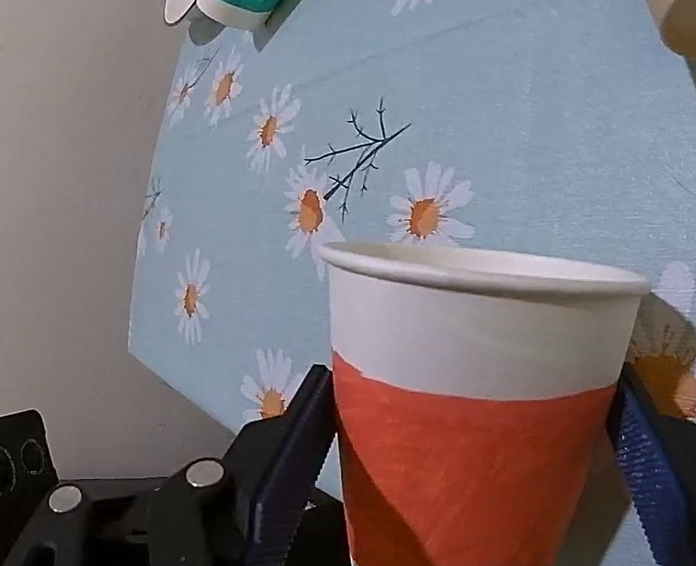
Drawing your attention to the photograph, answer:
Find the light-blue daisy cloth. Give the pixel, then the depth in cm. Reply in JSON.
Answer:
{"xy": [557, 163], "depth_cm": 14.3}

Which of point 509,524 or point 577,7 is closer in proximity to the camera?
point 509,524

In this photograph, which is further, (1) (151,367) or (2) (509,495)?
(1) (151,367)

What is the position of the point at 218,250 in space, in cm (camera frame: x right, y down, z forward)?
(-8.5, -2.0, 32.2)

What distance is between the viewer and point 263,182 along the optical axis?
0.936ft

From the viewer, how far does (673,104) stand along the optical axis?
11.4 cm

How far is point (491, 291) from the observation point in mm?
80

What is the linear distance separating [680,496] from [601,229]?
0.280ft

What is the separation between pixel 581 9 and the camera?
0.454 ft

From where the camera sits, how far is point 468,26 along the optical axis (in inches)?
7.00

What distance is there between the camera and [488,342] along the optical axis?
83 mm

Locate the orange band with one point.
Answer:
(474, 445)

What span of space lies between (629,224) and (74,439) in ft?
2.601

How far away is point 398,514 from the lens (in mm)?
98

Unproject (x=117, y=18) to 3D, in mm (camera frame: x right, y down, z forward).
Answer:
(-384, -390, 659)

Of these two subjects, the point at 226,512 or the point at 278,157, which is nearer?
the point at 226,512

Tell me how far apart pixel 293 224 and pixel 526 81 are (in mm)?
137

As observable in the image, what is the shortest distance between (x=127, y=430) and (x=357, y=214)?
2.240 ft

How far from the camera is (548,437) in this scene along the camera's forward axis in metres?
0.087
